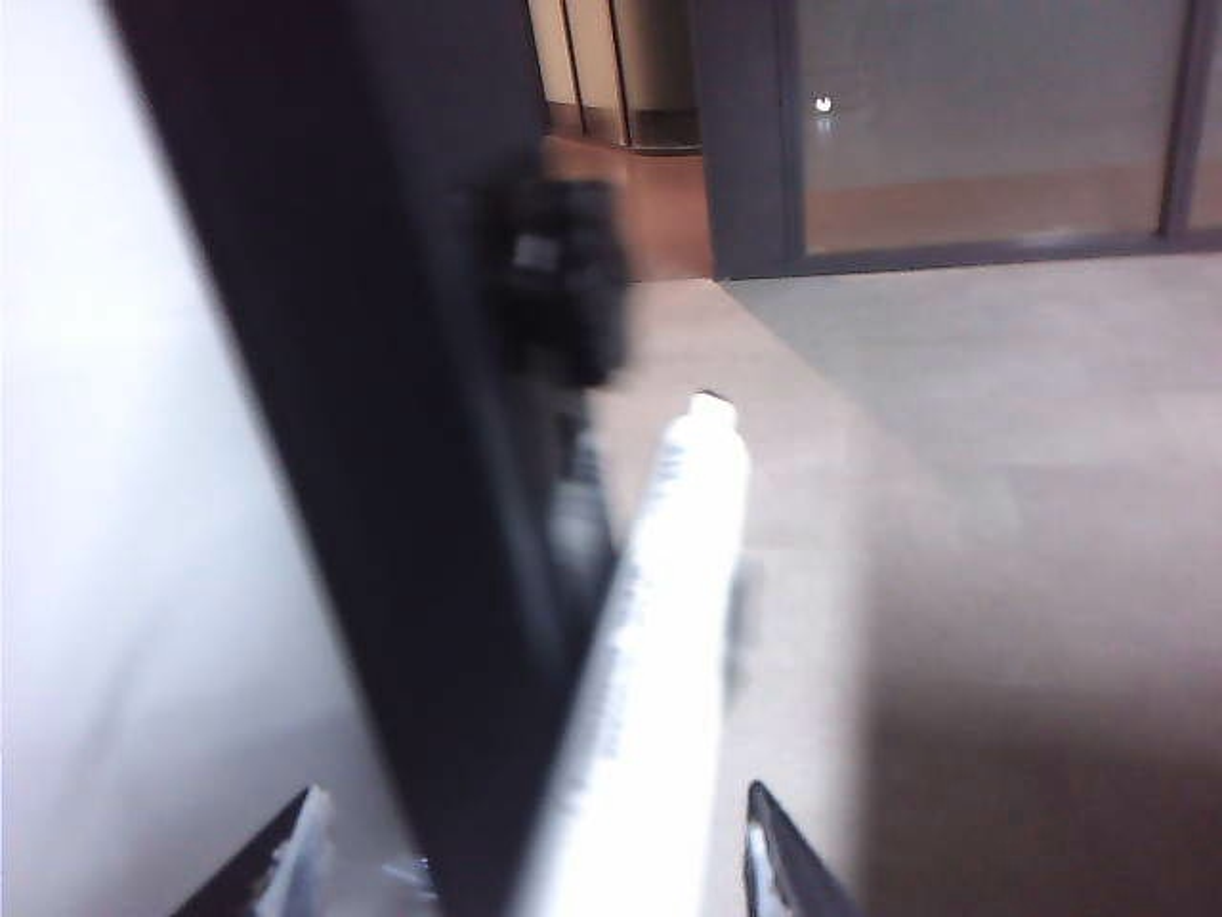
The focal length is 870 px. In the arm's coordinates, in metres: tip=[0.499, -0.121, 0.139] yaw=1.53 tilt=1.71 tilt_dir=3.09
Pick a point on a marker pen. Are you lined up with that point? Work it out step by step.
Marker pen: at (659, 593)
Going straight down, the gripper lands at: (541, 796)
Error right in the picture ≈ 0.014 m
Error up in the picture ≈ 0.028 m
Picture right, in the arm's axes = (cos(yaw), sin(yaw)) = (cos(1.53), sin(1.53)) = (0.041, 0.999)
Picture up, in the arm's axes = (-sin(yaw), cos(yaw)) = (-0.999, 0.041)
Move = error right × picture right + error up × picture up = 0.014 × (0.041, 0.999) + 0.028 × (-0.999, 0.041) = (-0.027, 0.015) m
New position = tip + move = (0.499, -0.121) + (-0.027, 0.015) = (0.472, -0.106) m
Length of the move = √((-0.027)² + 0.015²) = 0.031 m
Lined up (within 0.02 m)? 0.031 ≥ 0.02, so no
